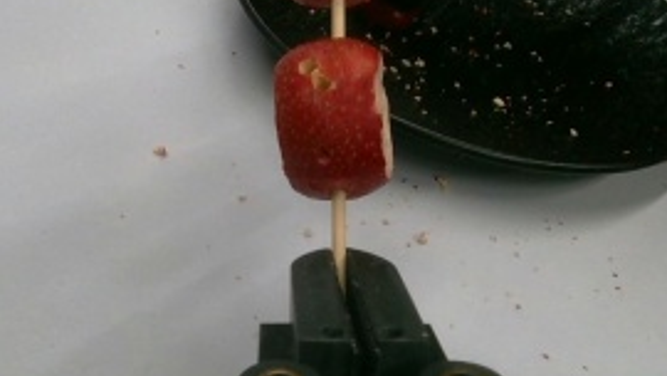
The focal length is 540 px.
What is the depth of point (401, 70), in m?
0.207
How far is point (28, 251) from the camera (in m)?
0.149
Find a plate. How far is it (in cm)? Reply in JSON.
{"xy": [552, 75], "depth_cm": 22.5}
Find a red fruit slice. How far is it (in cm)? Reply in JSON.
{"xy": [329, 97], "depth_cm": 8.3}
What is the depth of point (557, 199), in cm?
19.5
